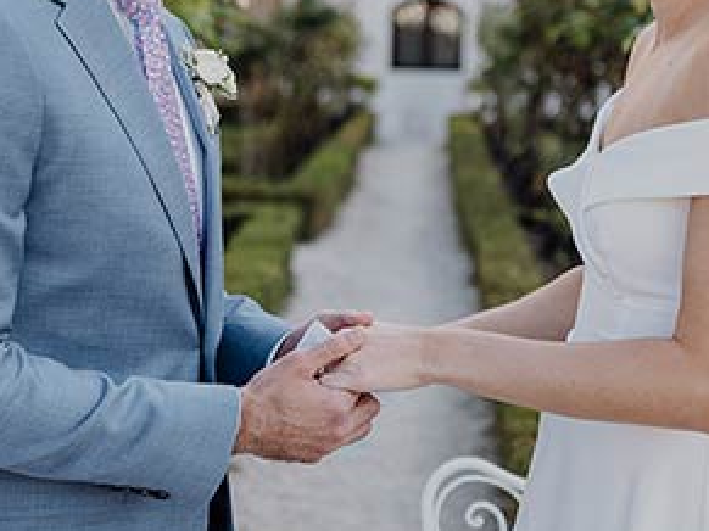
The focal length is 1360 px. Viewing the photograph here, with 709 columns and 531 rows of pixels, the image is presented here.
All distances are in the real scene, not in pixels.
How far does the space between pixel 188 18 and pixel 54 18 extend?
5.93 meters

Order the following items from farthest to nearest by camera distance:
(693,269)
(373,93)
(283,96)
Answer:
(373,93) → (283,96) → (693,269)

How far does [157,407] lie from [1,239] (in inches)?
10.1

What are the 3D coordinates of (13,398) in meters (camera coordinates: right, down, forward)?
(-0.36, 0.14, 1.46)

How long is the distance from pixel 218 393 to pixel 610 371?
478mm

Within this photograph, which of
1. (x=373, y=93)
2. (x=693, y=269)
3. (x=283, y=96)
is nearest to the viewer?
(x=693, y=269)

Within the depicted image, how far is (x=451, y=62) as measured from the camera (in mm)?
24336

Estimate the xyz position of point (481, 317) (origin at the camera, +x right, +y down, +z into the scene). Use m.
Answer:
(0.21, 0.09, 2.29)

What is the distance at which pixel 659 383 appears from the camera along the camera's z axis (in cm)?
166

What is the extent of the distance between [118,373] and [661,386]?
2.15ft

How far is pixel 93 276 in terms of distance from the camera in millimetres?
1606

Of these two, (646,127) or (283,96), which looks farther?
(283,96)

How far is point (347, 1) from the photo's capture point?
2339 centimetres

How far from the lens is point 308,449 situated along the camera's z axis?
5.56 feet

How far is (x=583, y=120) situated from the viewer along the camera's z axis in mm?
11366

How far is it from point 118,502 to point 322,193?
10204 millimetres

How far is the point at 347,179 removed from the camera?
1436cm

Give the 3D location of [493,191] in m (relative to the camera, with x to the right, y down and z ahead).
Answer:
(1.21, -0.65, 11.79)

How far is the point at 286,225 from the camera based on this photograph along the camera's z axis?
9392mm

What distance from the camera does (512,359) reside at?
174cm

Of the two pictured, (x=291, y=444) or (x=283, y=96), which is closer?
(x=291, y=444)

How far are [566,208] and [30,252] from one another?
2.77ft
